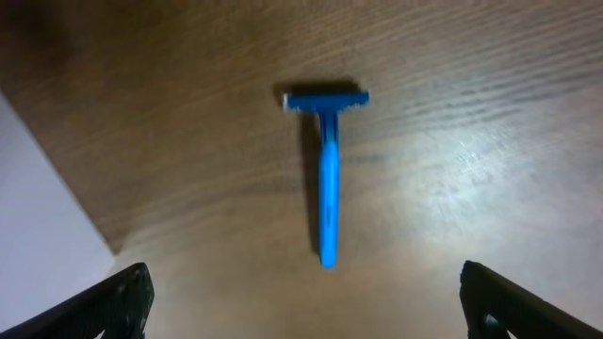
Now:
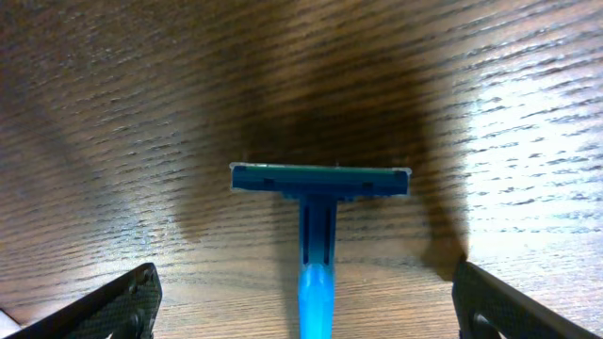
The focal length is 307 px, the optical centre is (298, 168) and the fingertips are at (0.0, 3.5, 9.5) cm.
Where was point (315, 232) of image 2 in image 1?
[328, 122]
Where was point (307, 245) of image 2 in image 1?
[323, 132]
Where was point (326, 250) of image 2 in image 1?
[334, 132]
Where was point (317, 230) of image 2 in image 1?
[329, 122]
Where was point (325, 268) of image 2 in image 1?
[334, 143]
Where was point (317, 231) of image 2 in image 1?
[329, 122]
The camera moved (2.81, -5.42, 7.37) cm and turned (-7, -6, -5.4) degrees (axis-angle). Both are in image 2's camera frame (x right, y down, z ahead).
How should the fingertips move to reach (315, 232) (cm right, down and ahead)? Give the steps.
Same point in image 1: (328, 122)
Lens distortion: small
With the camera's turn undone = (328, 122) rotated by (7, 6, 5.4) degrees = (368, 86)
Shift in y = 86 - 232 = -146 px
Pixels from centre = 86 - 168 = -82 px
Depth = (focal length · move down - pixels from centre · move ahead) / shift = (307 · (-5.42) - (-82) · 7.37) / (-146) = (-1663.94 - (-604.34)) / (-146) = -1059.6 / (-146) = 7.3 cm
Right of the camera = (x - centre x) · depth / focal length = (315 - 298) · 7.3 / 307 = 0.4 cm
Down from the camera = (y - centre y) · depth / focal length = (232 - 168) · 7.3 / 307 = 1.5 cm
Offset = (right, down, depth) - fingertips = (0.4, 1.5, 7.3) - (0.0, 3.5, 9.5) = (0.4, -2.0, -2.2) cm
Between the fingers? no
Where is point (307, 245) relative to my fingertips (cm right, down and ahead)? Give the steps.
Same point in image 1: (323, 132)
Lens distortion: small
With the camera's turn undone = (323, 132) rotated by (7, 6, 5.4) degrees = (362, 97)
Shift in y = 97 - 245 = -148 px
Pixels from centre = 97 - 168 = -71 px
Depth = (focal length · move down - pixels from centre · move ahead) / shift = (307 · (-5.42) - (-71) · 7.37) / (-148) = (-1663.94 - (-523.27)) / (-148) = -1140.67 / (-148) = 7.7 cm
Right of the camera = (x - centre x) · depth / focal length = (307 - 298) · 7.7 / 307 = 0.2 cm
Down from the camera = (y - centre y) · depth / focal length = (245 - 168) · 7.7 / 307 = 1.9 cm
Offset = (right, down, depth) - fingertips = (0.2, 1.9, 7.7) - (0.0, 3.5, 9.5) = (0.2, -1.6, -1.8) cm
Between the fingers? no
